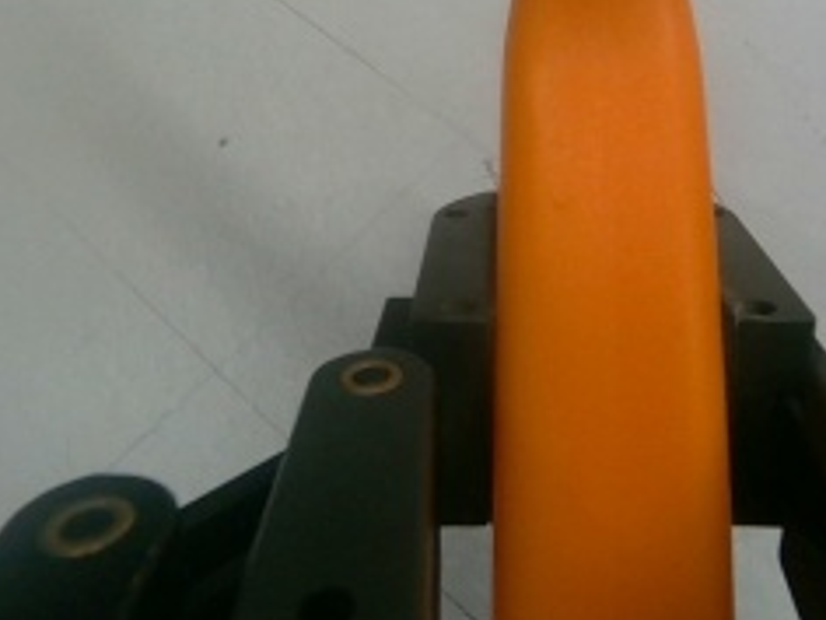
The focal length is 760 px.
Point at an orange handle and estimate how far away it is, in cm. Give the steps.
Pixel: (610, 397)
Opposite edges: (502, 213), (712, 213)
Span in pixels = 712 - 502 = 210 px
True span: about 2.2 cm
Distance = focal length * true span / span in pixels = 760 * 2.2 / 210 = 8.0 cm
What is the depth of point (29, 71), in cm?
22.6
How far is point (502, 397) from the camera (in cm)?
7.6
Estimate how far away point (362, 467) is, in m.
0.06
